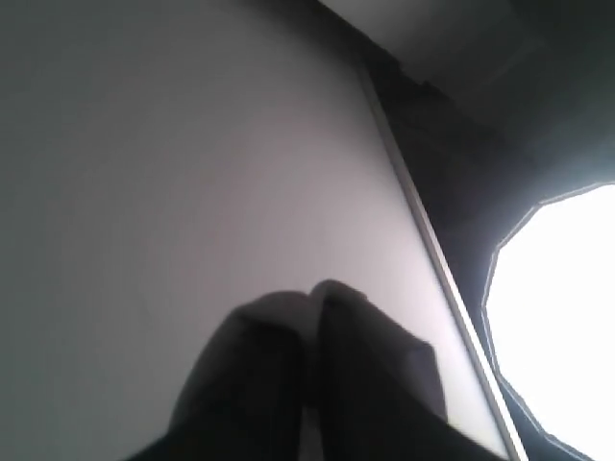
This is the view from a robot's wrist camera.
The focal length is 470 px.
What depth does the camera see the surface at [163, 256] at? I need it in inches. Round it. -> 32 in.
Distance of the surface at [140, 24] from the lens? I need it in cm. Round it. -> 106 cm.
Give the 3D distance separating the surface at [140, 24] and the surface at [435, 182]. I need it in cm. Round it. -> 232 cm.
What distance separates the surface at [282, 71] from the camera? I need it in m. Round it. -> 1.49 m.
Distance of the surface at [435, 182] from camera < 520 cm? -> Yes.
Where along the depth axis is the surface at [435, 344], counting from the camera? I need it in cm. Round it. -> 138 cm.
